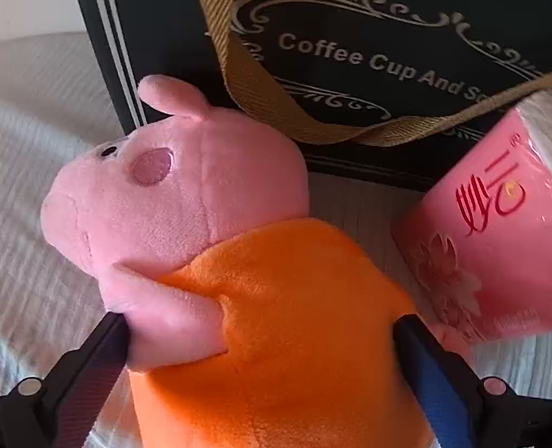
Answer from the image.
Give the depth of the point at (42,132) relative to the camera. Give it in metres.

0.159 m

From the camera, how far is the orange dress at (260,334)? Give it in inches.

3.2 in

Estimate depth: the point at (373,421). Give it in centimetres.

7.9 cm

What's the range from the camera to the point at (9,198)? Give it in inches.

5.6 in

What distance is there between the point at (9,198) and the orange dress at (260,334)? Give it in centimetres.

16.0 cm

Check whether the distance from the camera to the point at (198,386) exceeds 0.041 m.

Yes

